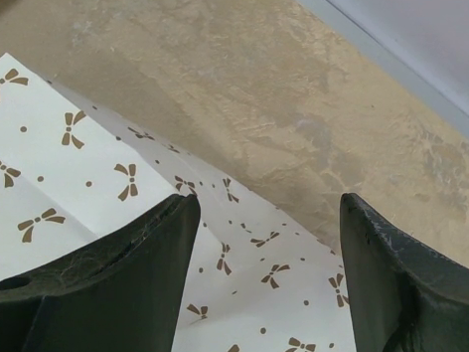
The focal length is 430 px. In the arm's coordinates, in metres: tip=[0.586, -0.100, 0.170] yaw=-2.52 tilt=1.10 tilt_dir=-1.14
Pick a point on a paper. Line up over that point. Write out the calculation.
Paper: pixel (28, 172)
Spot straight below the gripper: (214, 212)
Error right in the image ~ -0.089 m
Error up in the image ~ 0.016 m
Image right, in the arm's axes = (cos(yaw), sin(yaw)) = (cos(-2.52), sin(-2.52)) = (-0.813, -0.582)
Image up, in the arm's axes = (-sin(yaw), cos(yaw)) = (0.582, -0.813)
Move = error right * image right + error up * image up = -0.089 * (-0.813, -0.582) + 0.016 * (0.582, -0.813) = (0.082, 0.039) m
New position = tip + move = (0.586, -0.100) + (0.082, 0.039) = (0.668, -0.061) m
Length of the move = sqrt(0.082**2 + 0.039**2) = 0.091 m
Lined up before moving (within 0.02 m)? 0.091 >= 0.02, so no
